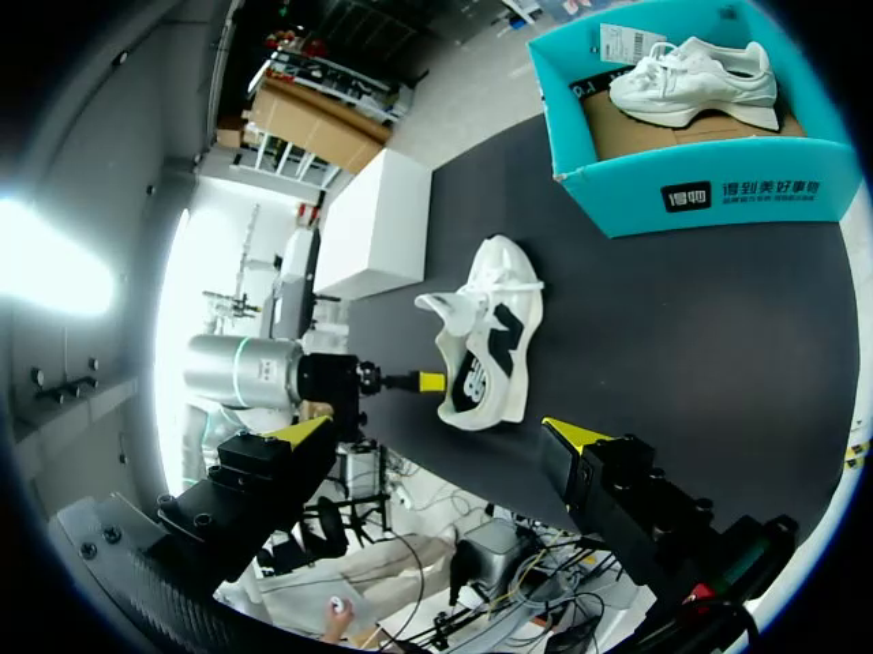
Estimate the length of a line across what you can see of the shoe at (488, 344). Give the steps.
Physical size: about 24.0 cm
Edges: (472, 264), (505, 420)
Size in the image = sqrt((505 - 472)^2 + (420 - 264)^2) = 159 px
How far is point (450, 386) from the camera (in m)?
0.401
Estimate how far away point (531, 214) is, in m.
0.433
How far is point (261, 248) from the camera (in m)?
3.883
